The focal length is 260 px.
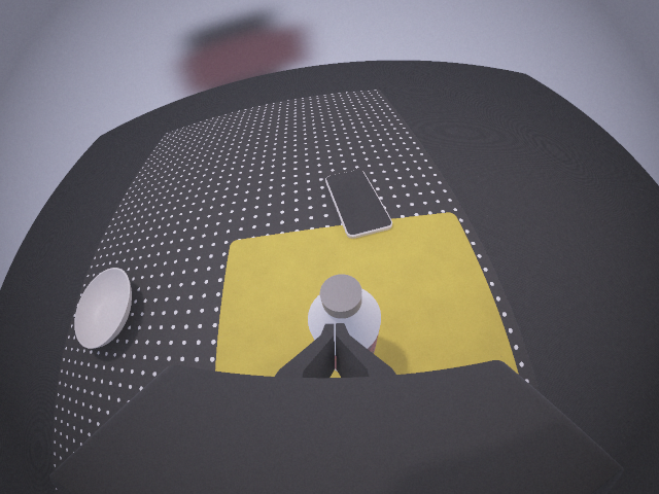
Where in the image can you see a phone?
(357, 204)

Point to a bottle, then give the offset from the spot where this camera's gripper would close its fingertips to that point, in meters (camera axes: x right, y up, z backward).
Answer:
(343, 307), offset (0.006, 0.018, -0.018)

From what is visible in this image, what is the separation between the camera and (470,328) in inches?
11.85

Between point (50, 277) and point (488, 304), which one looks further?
point (50, 277)

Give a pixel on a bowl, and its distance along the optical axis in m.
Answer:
(103, 309), 0.364 m

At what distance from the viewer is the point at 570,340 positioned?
33.70 inches

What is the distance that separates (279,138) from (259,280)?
417mm

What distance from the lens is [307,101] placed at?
77.9cm

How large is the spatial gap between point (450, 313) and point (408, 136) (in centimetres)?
44.8

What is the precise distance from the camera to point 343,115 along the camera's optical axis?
2.235 ft

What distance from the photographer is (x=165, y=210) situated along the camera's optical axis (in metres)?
0.515

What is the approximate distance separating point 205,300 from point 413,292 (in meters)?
0.305

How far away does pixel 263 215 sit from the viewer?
46.4 cm

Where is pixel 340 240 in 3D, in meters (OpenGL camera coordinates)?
(0.017, 0.010, -0.411)

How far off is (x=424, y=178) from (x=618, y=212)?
241.7cm

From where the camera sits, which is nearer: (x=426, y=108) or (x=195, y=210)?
(x=195, y=210)

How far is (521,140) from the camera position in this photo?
74.21 inches

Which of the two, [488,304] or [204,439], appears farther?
[488,304]

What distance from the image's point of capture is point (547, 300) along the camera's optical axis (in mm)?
1008

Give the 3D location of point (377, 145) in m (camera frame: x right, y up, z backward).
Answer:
(0.109, 0.232, -0.569)
